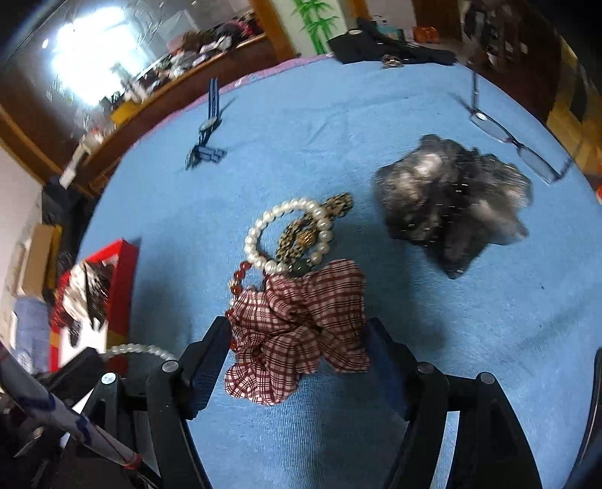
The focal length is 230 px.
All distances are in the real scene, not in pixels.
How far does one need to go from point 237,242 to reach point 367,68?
382 millimetres

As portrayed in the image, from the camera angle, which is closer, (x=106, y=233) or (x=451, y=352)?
(x=451, y=352)

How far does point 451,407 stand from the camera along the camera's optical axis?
5.6 centimetres

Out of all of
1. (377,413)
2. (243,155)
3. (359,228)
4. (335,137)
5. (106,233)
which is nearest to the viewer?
(377,413)

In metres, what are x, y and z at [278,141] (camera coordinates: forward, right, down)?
(0.247, -0.022, -0.140)

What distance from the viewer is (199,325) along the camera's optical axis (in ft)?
0.572

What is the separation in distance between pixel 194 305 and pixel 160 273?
0.072 meters

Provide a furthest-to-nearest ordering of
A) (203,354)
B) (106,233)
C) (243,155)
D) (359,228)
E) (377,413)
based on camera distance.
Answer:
1. (106,233)
2. (243,155)
3. (359,228)
4. (377,413)
5. (203,354)

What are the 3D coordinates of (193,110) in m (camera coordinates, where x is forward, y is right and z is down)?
(0.427, -0.246, -0.358)

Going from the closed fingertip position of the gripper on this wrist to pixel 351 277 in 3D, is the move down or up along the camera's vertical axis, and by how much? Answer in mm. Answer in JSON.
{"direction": "up", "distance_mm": 27}

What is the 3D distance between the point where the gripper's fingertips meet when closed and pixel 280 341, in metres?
0.018

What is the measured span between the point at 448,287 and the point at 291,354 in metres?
0.106

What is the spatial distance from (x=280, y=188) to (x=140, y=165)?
1.318 feet

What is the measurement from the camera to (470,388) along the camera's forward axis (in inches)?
2.25

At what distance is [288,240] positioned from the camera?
0.174 meters

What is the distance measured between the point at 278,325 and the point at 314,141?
0.196 meters

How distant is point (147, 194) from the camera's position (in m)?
0.309

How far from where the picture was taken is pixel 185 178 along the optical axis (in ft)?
0.927

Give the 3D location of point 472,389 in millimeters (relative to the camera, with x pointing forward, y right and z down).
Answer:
(57, 65, 48)

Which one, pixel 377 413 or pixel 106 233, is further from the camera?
pixel 106 233

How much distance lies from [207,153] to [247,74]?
0.469 metres

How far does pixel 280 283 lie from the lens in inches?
5.22

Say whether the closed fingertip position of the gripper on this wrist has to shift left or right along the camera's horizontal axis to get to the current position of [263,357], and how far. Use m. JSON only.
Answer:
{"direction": "left", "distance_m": 0.019}

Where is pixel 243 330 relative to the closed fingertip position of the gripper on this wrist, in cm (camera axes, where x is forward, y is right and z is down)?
(0.1, -3.3, 0.5)

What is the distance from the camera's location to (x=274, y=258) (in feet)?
0.578

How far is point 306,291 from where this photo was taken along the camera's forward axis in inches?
4.99
